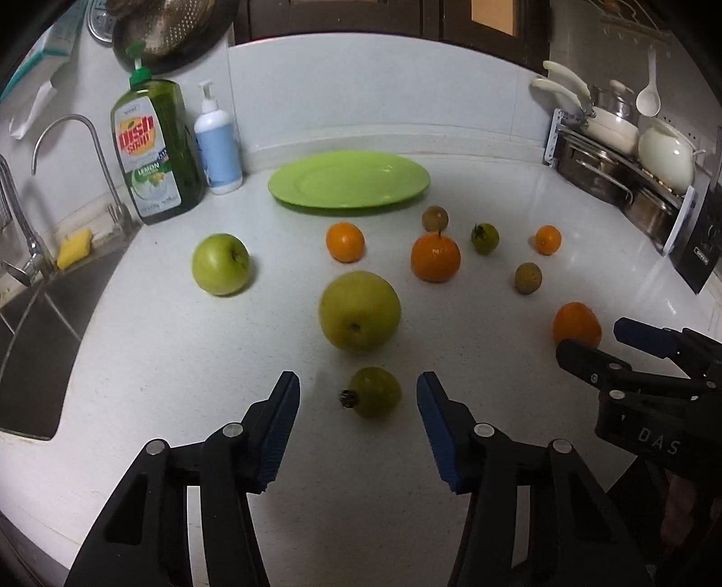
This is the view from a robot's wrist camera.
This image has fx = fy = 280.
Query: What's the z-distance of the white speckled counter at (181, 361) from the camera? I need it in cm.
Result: 17.1cm
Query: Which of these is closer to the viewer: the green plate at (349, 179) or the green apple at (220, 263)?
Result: the green apple
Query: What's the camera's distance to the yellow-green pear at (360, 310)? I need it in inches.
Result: 5.9in
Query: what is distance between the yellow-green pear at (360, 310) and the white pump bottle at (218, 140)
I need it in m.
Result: 0.353m
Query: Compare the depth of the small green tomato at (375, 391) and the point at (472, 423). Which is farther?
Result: the small green tomato at (375, 391)
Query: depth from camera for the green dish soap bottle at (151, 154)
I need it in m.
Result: 0.256m
